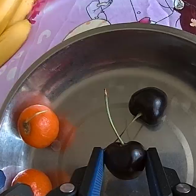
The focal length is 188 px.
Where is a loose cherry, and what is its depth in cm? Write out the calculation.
Position in the image: (147, 105)
Edge pixels: (130, 96), (164, 113)
Size in pixels = √((164 − 130)² + (113 − 96)²) = 38 px
Actual size ≈ 2.8 cm
Depth = focal length × actual size ÷ size in pixels = 188 × 2.8 ÷ 38 = 13.9 cm
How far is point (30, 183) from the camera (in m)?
0.122
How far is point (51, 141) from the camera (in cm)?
14.9
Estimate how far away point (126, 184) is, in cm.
13.9
